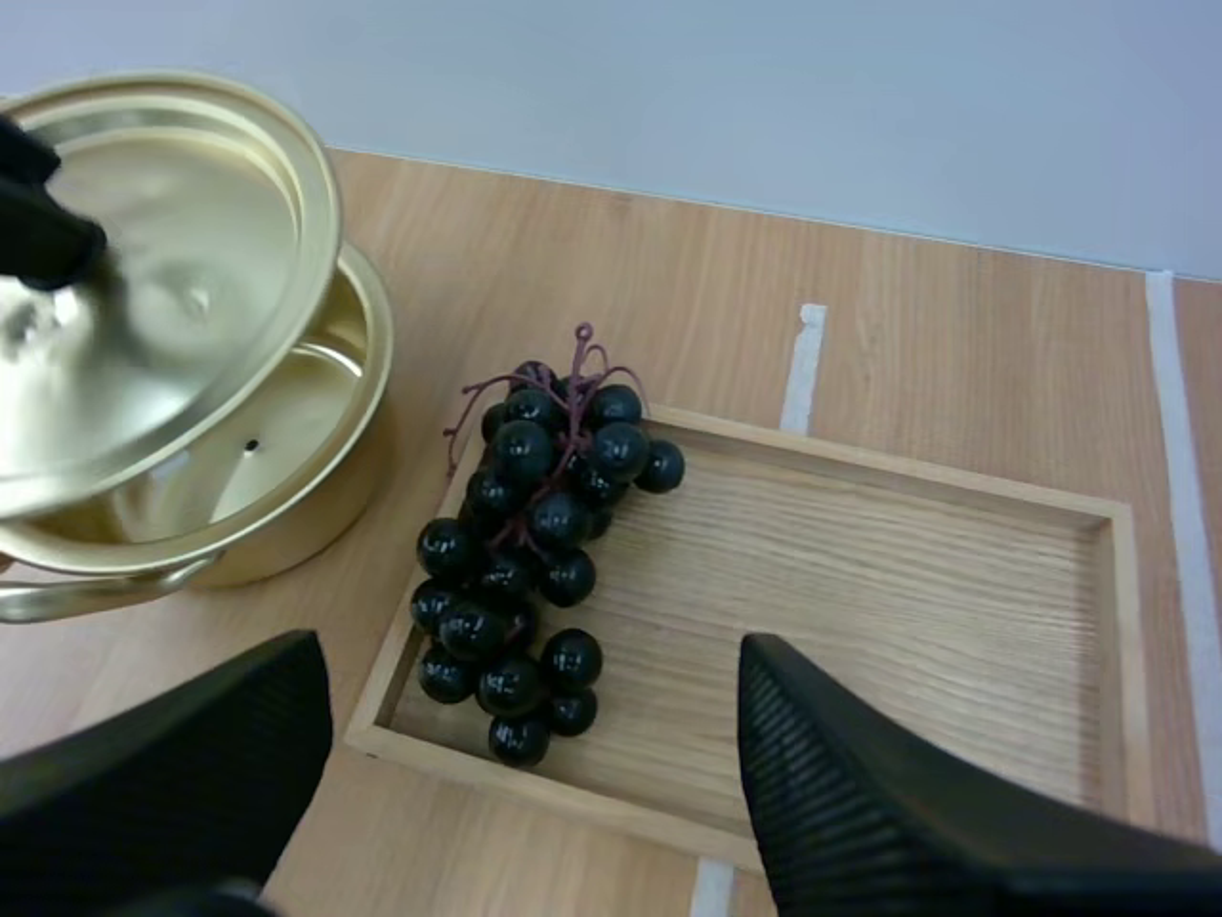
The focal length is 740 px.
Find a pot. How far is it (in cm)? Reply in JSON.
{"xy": [201, 539], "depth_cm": 23.7}
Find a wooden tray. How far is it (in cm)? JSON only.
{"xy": [969, 600], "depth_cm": 28.3}
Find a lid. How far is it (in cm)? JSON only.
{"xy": [205, 182], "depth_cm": 23.5}
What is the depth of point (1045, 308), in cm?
35.8
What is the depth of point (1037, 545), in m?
0.291
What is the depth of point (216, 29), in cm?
38.9
